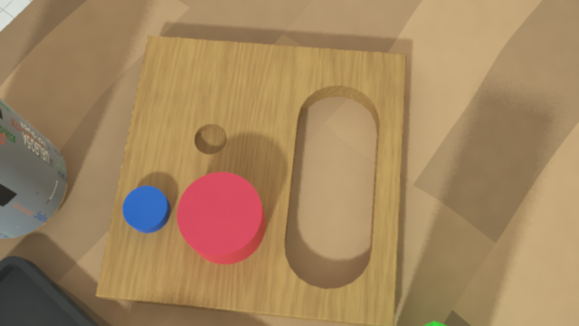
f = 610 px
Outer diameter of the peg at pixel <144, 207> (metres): 0.020
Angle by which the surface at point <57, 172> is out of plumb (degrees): 0
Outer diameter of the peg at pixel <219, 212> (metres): 0.036
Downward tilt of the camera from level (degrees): 71
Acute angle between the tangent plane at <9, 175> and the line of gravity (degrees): 0
